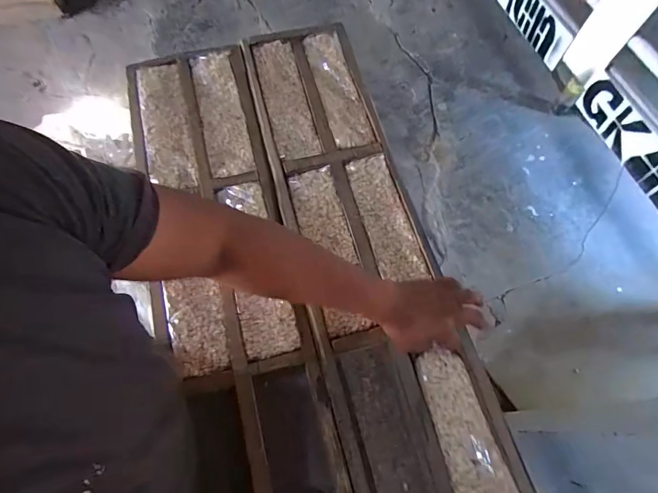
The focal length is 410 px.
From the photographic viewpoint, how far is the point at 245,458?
1.788ft

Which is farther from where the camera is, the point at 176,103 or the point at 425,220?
the point at 425,220

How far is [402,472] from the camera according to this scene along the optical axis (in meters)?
0.564

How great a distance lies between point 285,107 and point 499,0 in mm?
1798

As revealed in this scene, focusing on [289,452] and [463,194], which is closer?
[289,452]

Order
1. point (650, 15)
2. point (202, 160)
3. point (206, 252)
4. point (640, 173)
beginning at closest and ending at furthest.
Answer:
point (206, 252)
point (202, 160)
point (650, 15)
point (640, 173)

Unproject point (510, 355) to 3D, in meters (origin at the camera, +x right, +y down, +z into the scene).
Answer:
(0.663, 0.398, 1.486)

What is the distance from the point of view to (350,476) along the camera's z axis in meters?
0.541

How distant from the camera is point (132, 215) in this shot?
1.067 ft

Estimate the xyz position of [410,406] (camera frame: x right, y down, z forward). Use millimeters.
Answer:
(119, 234, 595)

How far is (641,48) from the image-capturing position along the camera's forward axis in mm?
1437

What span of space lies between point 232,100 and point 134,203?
537 mm

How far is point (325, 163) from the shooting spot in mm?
724

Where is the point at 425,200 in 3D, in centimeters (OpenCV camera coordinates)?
(43.1, -20.8, 182.3)

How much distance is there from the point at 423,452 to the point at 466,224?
1311 mm

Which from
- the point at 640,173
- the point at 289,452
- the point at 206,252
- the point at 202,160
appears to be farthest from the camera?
the point at 640,173

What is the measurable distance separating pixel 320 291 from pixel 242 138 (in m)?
0.410

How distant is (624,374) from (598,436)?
1.044 metres

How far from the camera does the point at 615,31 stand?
1470mm

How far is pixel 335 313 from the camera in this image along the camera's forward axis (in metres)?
0.618

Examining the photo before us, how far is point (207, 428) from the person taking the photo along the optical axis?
56.0cm

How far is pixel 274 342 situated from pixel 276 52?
601 millimetres

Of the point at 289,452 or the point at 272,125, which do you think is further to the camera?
the point at 272,125
